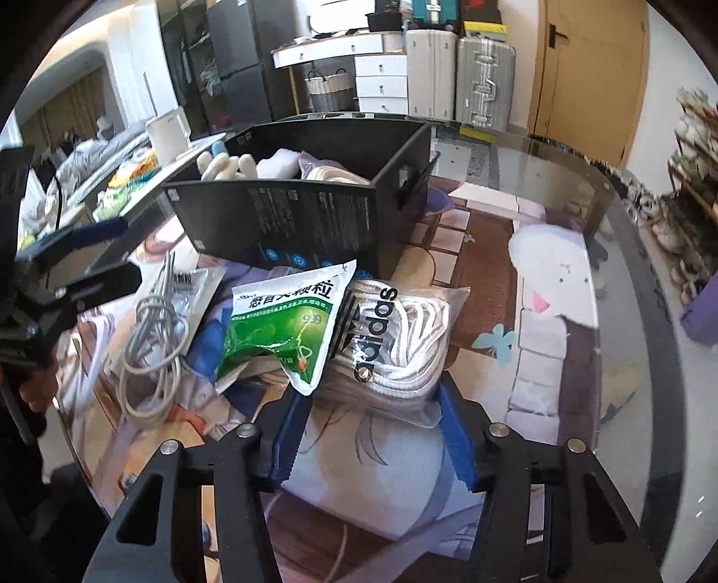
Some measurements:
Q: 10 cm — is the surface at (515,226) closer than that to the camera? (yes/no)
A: no
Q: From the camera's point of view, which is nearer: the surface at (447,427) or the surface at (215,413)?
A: the surface at (447,427)
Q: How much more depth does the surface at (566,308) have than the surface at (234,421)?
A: about 3.0 cm
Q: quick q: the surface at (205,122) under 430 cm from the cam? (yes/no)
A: yes
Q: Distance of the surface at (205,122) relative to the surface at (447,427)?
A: about 315.5 cm
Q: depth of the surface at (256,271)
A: about 18.3 cm
